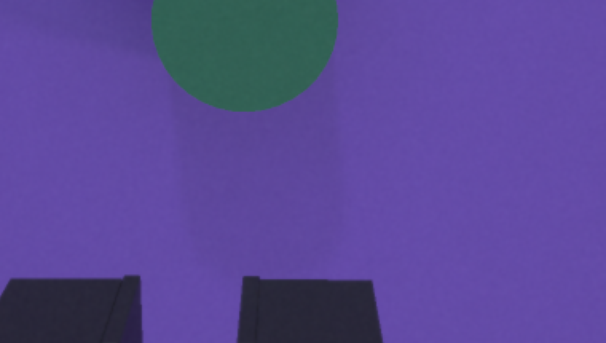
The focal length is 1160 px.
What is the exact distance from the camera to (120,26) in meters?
0.229

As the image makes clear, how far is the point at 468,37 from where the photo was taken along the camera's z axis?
0.233 meters

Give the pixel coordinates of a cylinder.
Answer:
[244,13]

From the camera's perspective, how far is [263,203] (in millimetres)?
243

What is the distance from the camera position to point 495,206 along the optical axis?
246 millimetres
